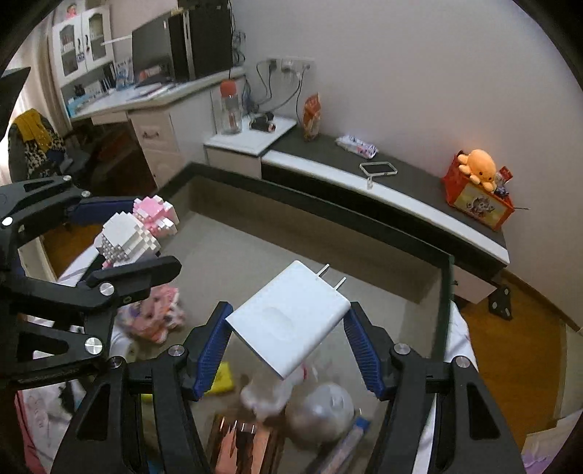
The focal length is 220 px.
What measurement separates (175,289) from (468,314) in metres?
1.30

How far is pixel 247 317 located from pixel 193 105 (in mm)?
964

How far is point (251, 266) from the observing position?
0.21 metres

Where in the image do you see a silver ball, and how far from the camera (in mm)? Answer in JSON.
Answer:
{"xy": [321, 408], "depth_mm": 103}

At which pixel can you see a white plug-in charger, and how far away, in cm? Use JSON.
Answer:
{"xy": [288, 323], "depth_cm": 9.8}

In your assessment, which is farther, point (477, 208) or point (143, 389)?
point (477, 208)

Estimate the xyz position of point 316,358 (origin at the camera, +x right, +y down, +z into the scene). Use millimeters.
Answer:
(23, 86, 162)

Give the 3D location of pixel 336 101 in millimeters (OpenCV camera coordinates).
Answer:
(226, -687, 862)

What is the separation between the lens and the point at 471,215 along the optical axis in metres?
0.73

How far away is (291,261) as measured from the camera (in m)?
0.21

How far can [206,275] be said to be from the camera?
0.661 ft

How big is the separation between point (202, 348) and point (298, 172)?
82.9 centimetres

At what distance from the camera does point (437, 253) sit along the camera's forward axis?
0.534ft

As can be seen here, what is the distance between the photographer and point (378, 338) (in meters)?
0.08

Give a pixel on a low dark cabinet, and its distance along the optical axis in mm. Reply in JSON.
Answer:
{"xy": [401, 182], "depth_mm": 817}

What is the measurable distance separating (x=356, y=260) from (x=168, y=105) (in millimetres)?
859

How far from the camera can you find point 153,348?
154 millimetres

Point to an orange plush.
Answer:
(477, 164)

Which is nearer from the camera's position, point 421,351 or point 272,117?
point 421,351

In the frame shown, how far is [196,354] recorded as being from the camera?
73 millimetres

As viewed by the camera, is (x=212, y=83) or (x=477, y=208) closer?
(x=477, y=208)
